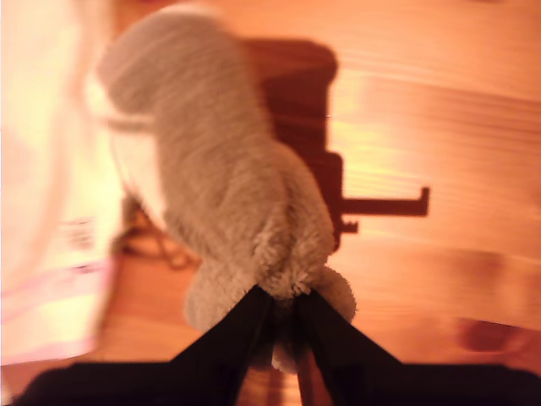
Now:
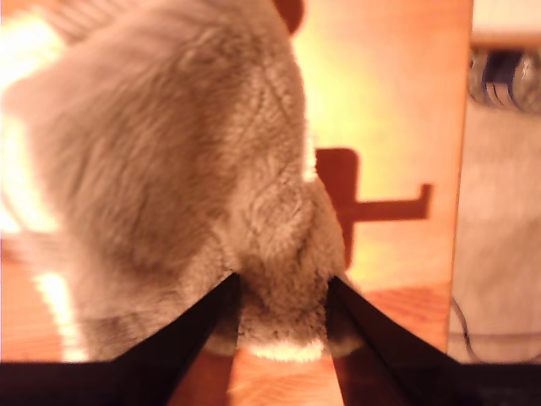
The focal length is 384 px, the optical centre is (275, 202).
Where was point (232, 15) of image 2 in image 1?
out of view
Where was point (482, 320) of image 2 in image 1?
out of view
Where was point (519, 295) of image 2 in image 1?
out of view
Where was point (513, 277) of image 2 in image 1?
out of view
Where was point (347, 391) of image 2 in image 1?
on the gripper
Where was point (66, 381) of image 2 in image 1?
on the gripper
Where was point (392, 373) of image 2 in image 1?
on the gripper
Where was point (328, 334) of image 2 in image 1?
on the gripper
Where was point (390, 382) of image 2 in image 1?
on the gripper
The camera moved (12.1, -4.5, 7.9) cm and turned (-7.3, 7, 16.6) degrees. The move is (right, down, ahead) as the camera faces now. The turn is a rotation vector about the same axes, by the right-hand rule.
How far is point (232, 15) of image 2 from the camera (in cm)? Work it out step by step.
In image 1: out of view, so can't triangulate
Depth ≈ 13.3 cm
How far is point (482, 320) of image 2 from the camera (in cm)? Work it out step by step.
In image 1: out of view, so can't triangulate
Depth ≈ 116.2 cm
